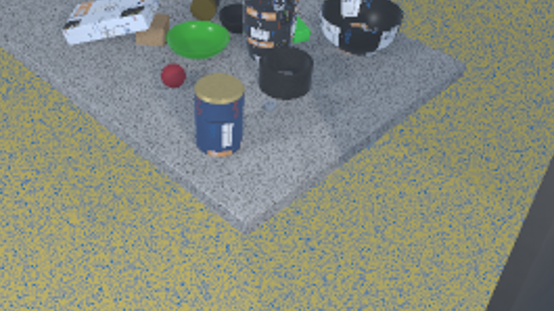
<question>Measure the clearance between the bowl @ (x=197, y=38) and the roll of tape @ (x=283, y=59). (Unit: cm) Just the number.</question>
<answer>8.0</answer>
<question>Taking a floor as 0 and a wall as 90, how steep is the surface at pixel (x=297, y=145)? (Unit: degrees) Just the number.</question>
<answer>0</answer>
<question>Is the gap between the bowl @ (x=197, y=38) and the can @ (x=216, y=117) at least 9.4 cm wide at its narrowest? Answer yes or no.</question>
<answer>yes</answer>
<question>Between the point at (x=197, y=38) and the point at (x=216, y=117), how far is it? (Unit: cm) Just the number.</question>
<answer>34.4</answer>
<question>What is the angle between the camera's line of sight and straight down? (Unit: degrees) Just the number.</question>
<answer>48</answer>
